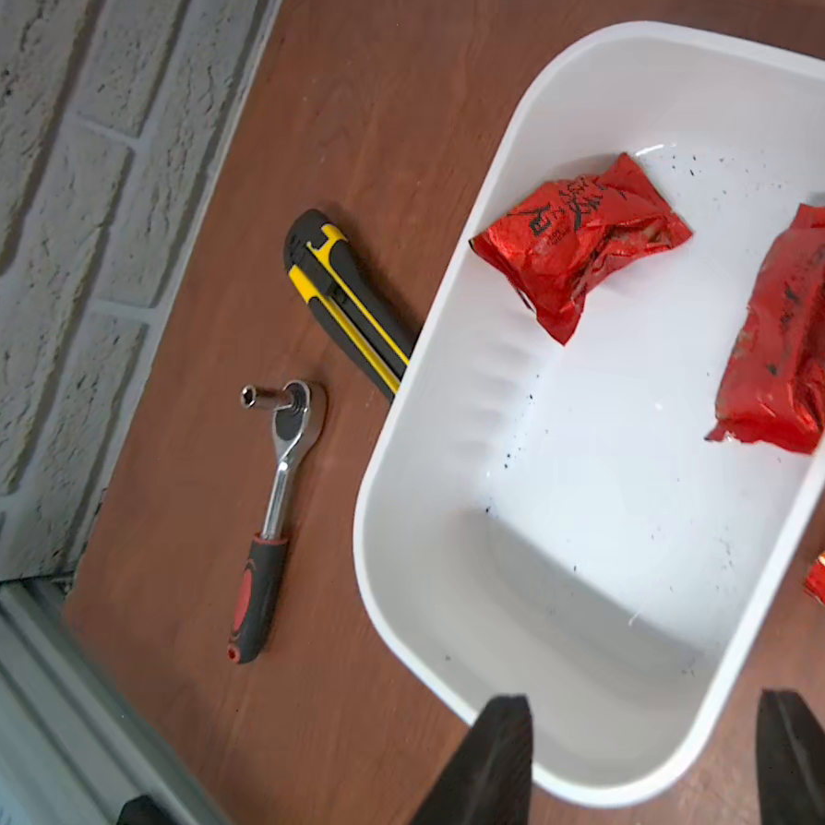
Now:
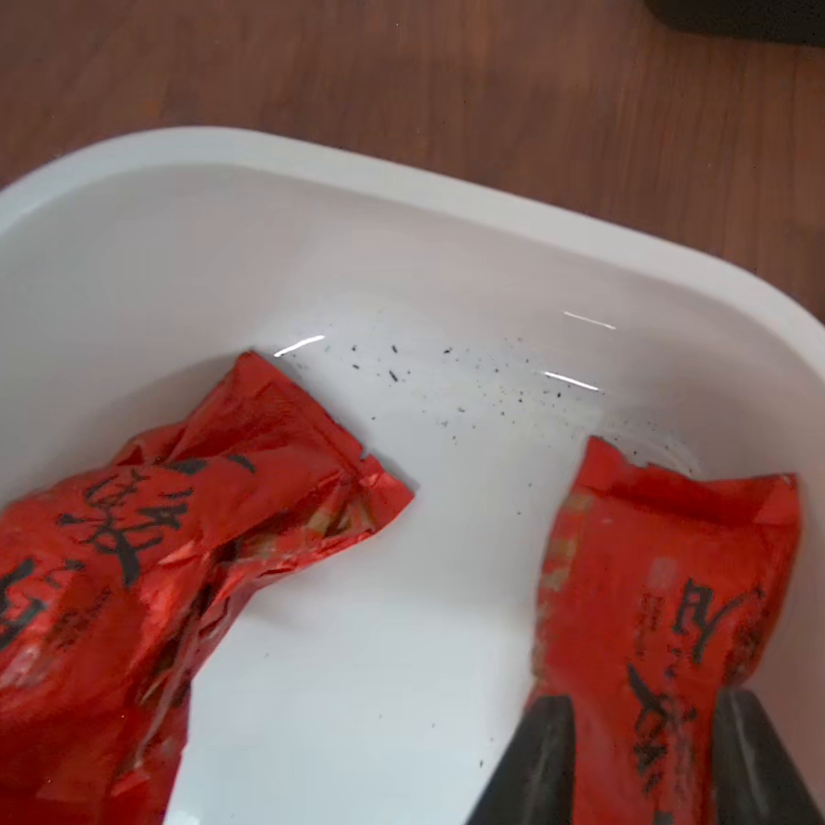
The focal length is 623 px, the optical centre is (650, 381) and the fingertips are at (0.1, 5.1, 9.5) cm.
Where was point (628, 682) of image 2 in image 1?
[783, 291]
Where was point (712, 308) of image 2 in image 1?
out of view
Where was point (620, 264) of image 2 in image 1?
[817, 77]
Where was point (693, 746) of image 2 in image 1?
[806, 315]
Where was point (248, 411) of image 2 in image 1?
[623, 178]
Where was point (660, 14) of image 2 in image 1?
out of view
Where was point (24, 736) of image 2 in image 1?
[536, 278]
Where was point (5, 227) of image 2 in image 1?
[563, 65]
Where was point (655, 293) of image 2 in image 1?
out of view
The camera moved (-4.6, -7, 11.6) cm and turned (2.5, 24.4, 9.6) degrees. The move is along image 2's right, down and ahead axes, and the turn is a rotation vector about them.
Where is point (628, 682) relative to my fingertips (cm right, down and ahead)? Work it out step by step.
In image 1: (783, 291)
Lens distortion: small, but non-square pixels can throw off triangulation
Depth ≈ 10.4 cm
Right of the camera ≈ -0.4 cm
Down from the camera ≈ 4.7 cm
Offset = (right, down, depth) - fingertips = (-0.4, 4.7, 10.4) - (0.1, 5.1, 9.5) = (-0.5, -0.4, 0.9) cm
Would the fingertips close on that exact spot? maybe
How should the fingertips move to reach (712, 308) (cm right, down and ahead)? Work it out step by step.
In image 1: out of view, so can't triangulate
Depth ≈ 10.2 cm
Right of the camera = (x - centre x) × depth / focal length = (712 - 650) × 10.2 / 623 = 1.0 cm
Down from the camera = (y - centre y) × depth / focal length = (308 - 381) × 10.2 / 623 = -1.2 cm
Offset = (right, down, depth) - fingertips = (1.0, -1.2, 10.2) - (0.1, 5.1, 9.5) = (0.9, -6.3, 0.7) cm
Would the fingertips close on that exact spot? no
